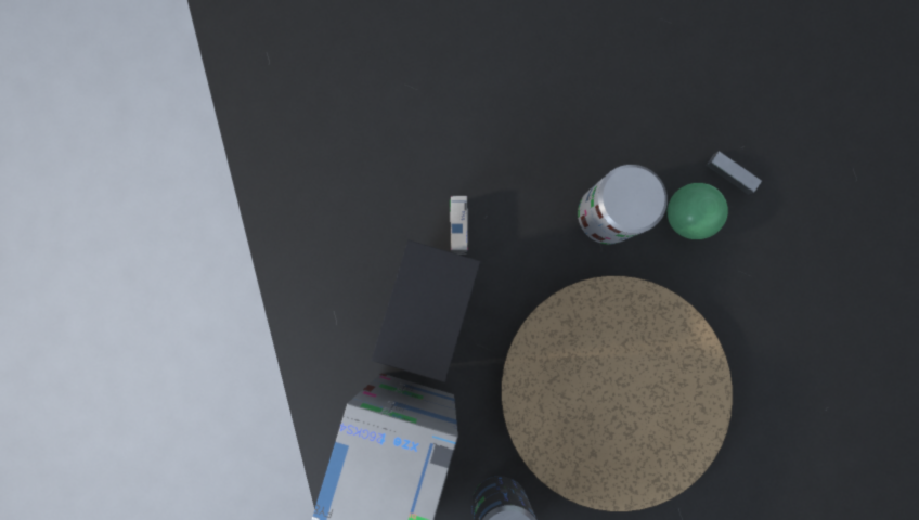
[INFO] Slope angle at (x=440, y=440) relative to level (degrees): 0°
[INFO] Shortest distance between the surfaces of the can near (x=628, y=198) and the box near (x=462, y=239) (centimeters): 13.7 centimetres
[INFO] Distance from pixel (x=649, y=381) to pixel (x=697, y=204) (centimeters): 21.8 centimetres
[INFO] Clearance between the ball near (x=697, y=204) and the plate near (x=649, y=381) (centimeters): 6.5 centimetres
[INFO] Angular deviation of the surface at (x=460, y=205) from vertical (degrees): 90°
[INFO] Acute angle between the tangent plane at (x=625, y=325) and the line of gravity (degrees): 88°
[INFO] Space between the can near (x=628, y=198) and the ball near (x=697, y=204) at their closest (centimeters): 2.8 centimetres
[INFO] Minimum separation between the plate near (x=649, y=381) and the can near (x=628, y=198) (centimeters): 4.1 centimetres
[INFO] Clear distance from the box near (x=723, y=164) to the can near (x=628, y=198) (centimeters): 10.2 centimetres
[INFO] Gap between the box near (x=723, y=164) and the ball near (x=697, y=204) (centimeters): 3.6 centimetres
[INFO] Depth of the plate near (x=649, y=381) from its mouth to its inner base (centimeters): 2.6 centimetres
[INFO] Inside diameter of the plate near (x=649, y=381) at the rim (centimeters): 26.3 centimetres
